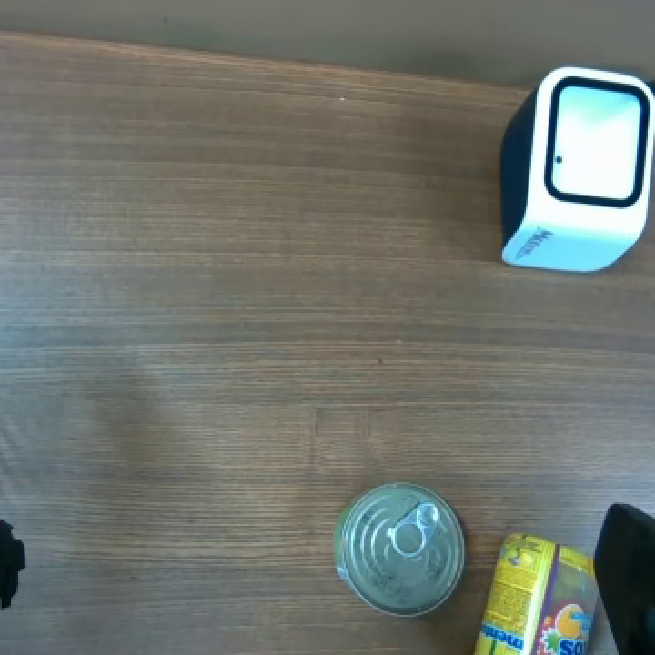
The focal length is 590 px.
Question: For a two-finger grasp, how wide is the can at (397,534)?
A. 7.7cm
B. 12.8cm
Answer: A

